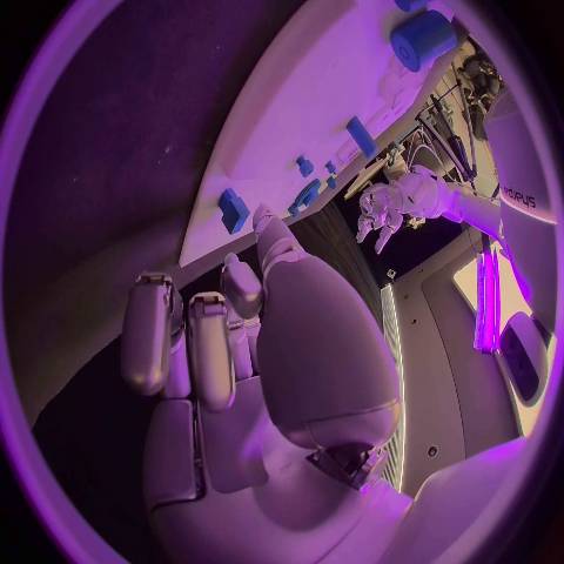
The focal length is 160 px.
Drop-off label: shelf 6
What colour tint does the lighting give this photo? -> Purple
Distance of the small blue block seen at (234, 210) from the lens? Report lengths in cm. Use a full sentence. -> In this image, the depth of the small blue block seen at (234, 210) is roughly 11.5 cm.
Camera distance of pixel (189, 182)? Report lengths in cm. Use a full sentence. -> Relative to the camera, pixel (189, 182) sits at a depth of 9.0 cm.
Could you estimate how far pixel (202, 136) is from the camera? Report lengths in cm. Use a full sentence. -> The estimated depth of pixel (202, 136) from the camera is 7.0 cm.
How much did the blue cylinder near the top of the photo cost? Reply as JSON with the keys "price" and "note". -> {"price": null, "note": "The photo can't show what the blue cylinder cost."}
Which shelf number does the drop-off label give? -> Shelf 6
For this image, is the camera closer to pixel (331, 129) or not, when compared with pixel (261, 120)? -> No
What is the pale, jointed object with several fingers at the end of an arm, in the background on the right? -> It is a robotic hand.
